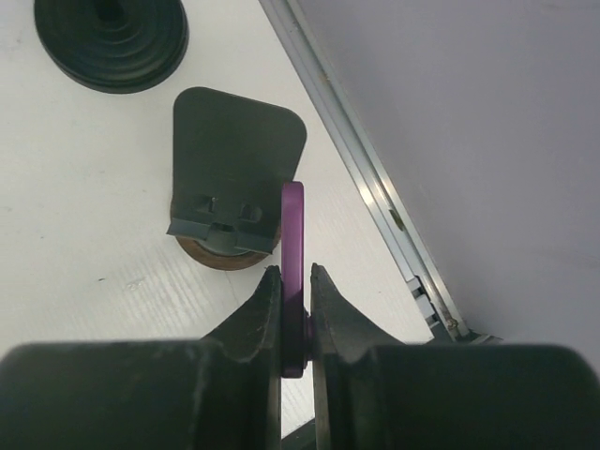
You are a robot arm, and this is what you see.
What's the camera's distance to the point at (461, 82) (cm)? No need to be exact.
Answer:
24 centimetres
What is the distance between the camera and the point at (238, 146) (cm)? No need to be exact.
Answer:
19 centimetres
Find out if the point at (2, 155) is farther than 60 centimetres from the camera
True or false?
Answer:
false
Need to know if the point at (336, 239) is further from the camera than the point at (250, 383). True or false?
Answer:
true
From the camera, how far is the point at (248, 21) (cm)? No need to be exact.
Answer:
32 centimetres
